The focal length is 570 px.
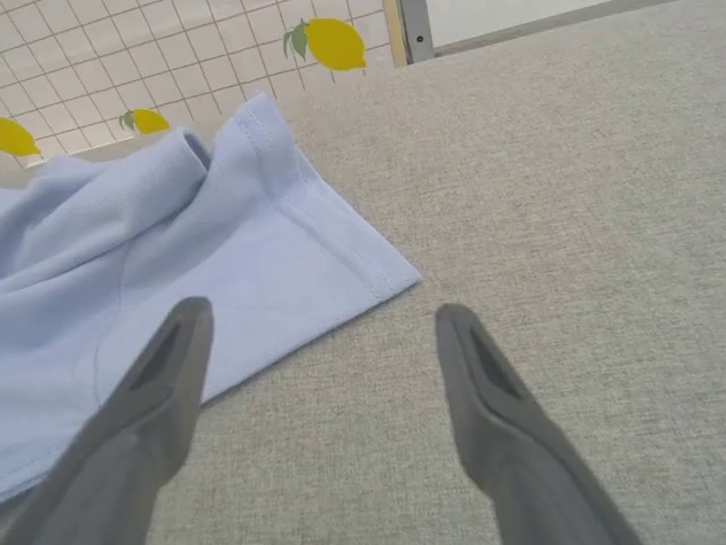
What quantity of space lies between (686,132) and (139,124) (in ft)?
2.809

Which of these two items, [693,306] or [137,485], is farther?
[693,306]

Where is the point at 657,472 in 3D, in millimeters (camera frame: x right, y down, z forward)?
(81, 55, 164)

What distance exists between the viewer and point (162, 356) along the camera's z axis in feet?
0.294

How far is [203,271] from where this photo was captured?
246mm

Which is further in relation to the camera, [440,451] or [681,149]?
[681,149]

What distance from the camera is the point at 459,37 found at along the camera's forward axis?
3.392 feet

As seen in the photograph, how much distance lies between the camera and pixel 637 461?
167mm

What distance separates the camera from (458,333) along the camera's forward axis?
10.3 cm

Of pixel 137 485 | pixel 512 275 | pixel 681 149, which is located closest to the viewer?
pixel 137 485

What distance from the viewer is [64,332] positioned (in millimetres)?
232

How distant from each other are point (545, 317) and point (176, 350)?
0.487 ft

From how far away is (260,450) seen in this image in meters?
0.190

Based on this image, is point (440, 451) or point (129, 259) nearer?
point (440, 451)

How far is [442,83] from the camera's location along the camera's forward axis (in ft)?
1.171

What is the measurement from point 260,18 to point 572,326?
2.498 feet

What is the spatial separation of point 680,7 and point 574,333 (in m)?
0.286

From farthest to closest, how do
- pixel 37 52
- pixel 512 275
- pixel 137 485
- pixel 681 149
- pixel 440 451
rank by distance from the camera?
1. pixel 37 52
2. pixel 681 149
3. pixel 512 275
4. pixel 440 451
5. pixel 137 485

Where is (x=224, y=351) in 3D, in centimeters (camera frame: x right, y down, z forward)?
(-5.3, 3.1, 21.7)

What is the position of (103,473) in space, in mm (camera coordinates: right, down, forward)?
(-33, 26, 69)

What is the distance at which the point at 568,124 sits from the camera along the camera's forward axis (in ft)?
0.936

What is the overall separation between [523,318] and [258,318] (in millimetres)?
100

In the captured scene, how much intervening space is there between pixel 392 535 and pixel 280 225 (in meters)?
0.142
